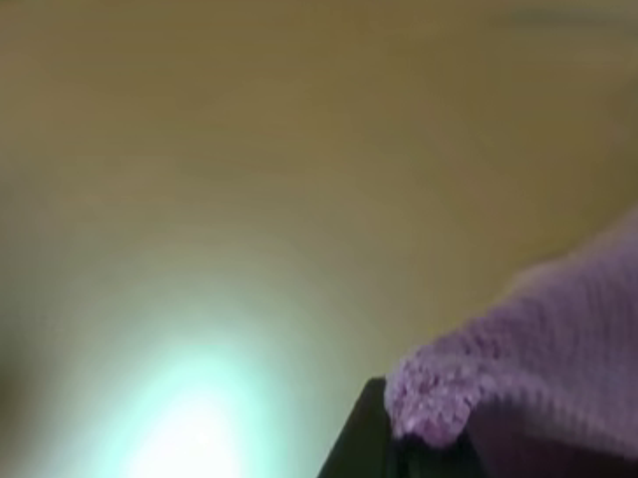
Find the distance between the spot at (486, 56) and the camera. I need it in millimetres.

327 millimetres.

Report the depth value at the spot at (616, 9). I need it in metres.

0.310 metres.

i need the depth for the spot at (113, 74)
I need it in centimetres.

38.7 centimetres.

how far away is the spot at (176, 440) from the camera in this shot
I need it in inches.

14.0 inches.

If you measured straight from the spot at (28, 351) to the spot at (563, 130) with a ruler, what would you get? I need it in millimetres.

355 millimetres.

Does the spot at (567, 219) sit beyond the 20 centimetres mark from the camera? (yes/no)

Yes.

